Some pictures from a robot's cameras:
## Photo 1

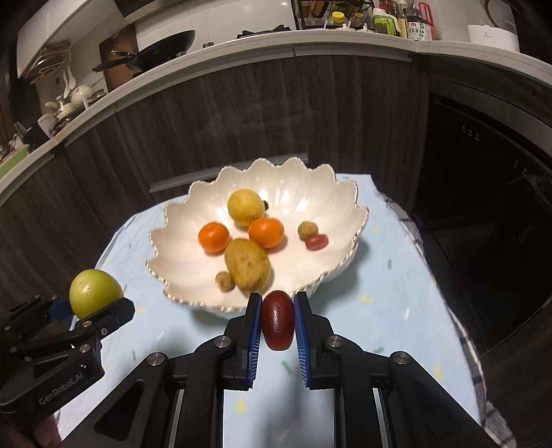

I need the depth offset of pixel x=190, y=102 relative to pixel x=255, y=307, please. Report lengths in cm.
by 45.4 cm
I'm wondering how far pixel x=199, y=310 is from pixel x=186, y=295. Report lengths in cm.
About 4.4 cm, straight-line.
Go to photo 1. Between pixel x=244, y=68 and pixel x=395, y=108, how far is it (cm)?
Estimated: 46.2 cm.
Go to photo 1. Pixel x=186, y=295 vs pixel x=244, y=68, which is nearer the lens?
Should be pixel x=186, y=295.
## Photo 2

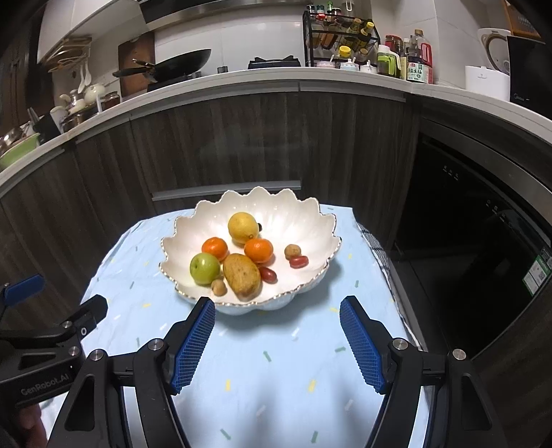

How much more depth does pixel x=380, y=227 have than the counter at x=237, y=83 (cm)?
It's 30.3 cm deeper.
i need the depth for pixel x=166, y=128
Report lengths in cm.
63.8 cm, roughly.
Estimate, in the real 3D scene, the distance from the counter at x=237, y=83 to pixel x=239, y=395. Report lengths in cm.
~71.7 cm
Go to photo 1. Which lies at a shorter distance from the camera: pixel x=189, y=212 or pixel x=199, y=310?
Pixel x=199, y=310 is nearer.
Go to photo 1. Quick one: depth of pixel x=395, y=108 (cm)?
It's 55.3 cm away.
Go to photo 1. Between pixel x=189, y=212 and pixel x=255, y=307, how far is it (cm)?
About 28.2 cm, straight-line.
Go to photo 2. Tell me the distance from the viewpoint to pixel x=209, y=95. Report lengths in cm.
It's roughly 58.6 cm from the lens.
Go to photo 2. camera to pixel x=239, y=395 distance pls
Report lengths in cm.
19.2 cm or so.
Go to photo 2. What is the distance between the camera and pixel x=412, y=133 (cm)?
It's 61.4 cm away.
